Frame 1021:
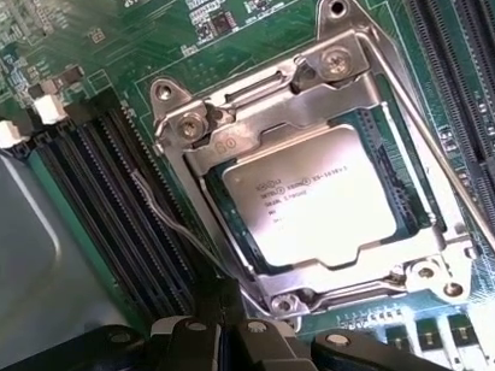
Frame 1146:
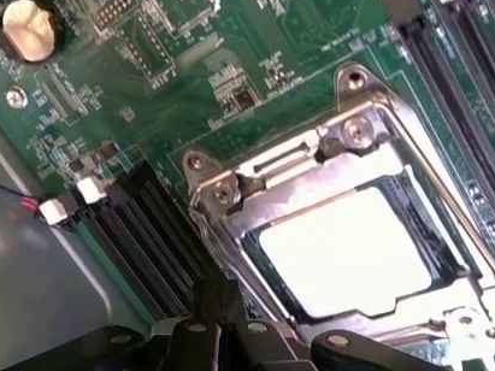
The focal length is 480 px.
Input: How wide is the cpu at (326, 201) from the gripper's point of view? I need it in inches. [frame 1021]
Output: The cpu at (326, 201) measures 1.7 inches across.
